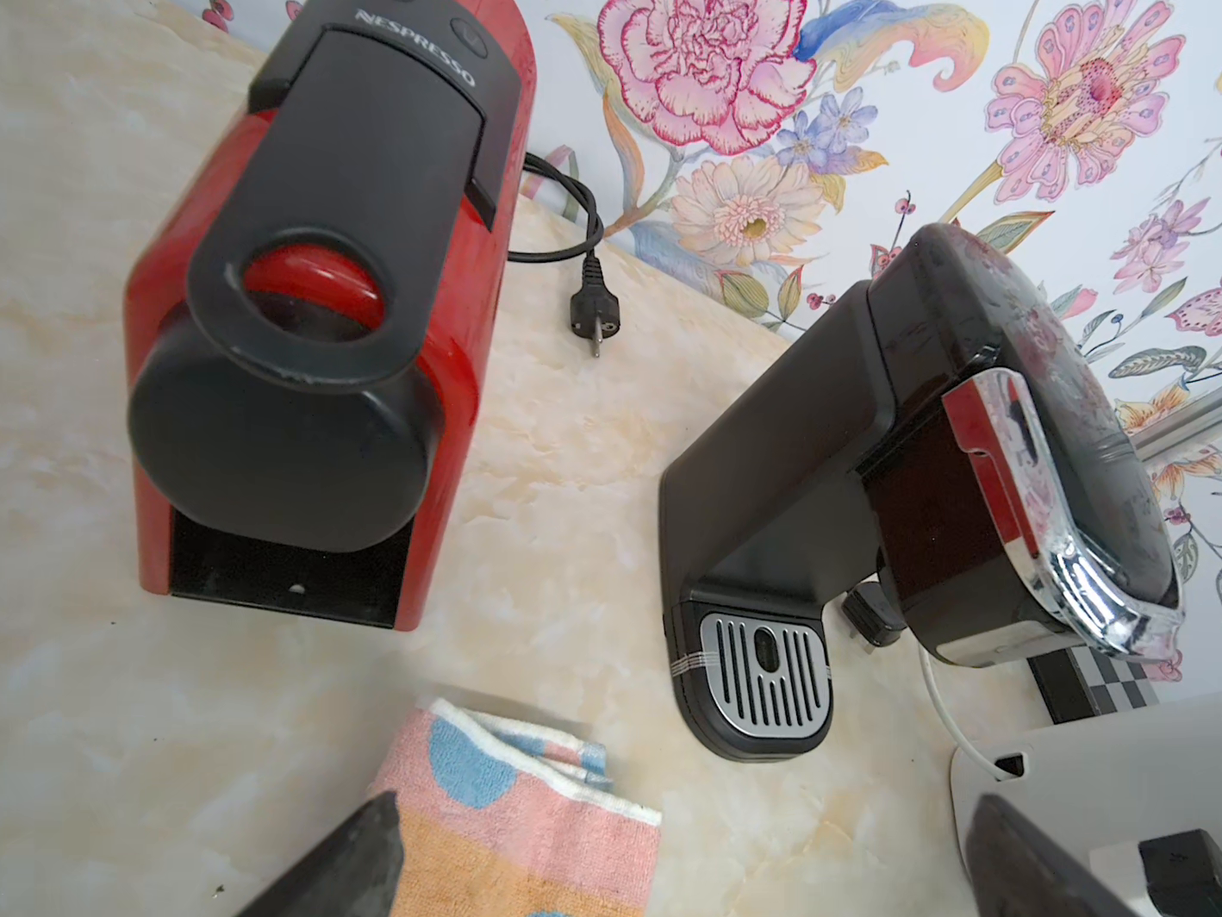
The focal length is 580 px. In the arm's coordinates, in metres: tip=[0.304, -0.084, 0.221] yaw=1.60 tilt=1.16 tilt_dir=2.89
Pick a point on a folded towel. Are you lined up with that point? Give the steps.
Folded towel: pixel (515, 858)
Spot straight below the gripper: (446, 890)
Error right in the image ≈ 0.025 m
Error up in the image ≈ 0.011 m
Image right, in the arm's axes = (cos(yaw), sin(yaw)) = (cos(1.60), sin(1.60)) = (-0.029, 1.000)
Image up, in the arm's axes = (-sin(yaw), cos(yaw)) = (-1.000, -0.029)
Move = error right × image right + error up × image up = 0.025 × (-0.029, 1.000) + 0.011 × (-1.000, -0.029) = (-0.012, 0.025) m
Target = tip + move = (0.304, -0.084) + (-0.012, 0.025) = (0.292, -0.059) m
Distance to move = √((-0.012)² + 0.025²) = 0.028 m
Lined up (within 0.02 m)? 0.028 ≥ 0.02, so no
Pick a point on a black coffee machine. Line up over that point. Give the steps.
Black coffee machine: pixel (900, 501)
Spot straight below the gripper: (446, 890)
Error right in the image ≈ 0.134 m
Error up in the image ≈ 0.134 m
Image right, in the arm's axes = (cos(yaw), sin(yaw)) = (cos(1.60), sin(1.60)) = (-0.029, 1.000)
Image up, in the arm's axes = (-sin(yaw), cos(yaw)) = (-1.000, -0.029)
Move = error right × image right + error up × image up = 0.134 × (-0.029, 1.000) + 0.134 × (-1.000, -0.029) = (-0.138, 0.130) m
Target = tip + move = (0.304, -0.084) + (-0.138, 0.130) = (0.166, 0.046) m
Distance to move = √((-0.138)² + 0.130²) = 0.190 m
Lined up before moving (within 0.02 m)? 0.190 ≥ 0.02, so no
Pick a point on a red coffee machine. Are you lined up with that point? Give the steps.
Red coffee machine: pixel (319, 312)
Spot straight below the gripper: (446, 890)
Error right in the image ≈ -0.081 m
Error up in the image ≈ 0.091 m
Image right, in the arm's axes = (cos(yaw), sin(yaw)) = (cos(1.60), sin(1.60)) = (-0.029, 1.000)
Image up, in the arm's axes = (-sin(yaw), cos(yaw)) = (-1.000, -0.029)
Move = error right × image right + error up × image up = -0.081 × (-0.029, 1.000) + 0.091 × (-1.000, -0.029) = (-0.089, -0.084) m
Target = tip + move = (0.304, -0.084) + (-0.089, -0.084) = (0.215, -0.168) m
Distance to move = √((-0.089)² + (-0.084)²) = 0.122 m
Lined up (within 0.02 m)? 0.122 ≥ 0.02, so no
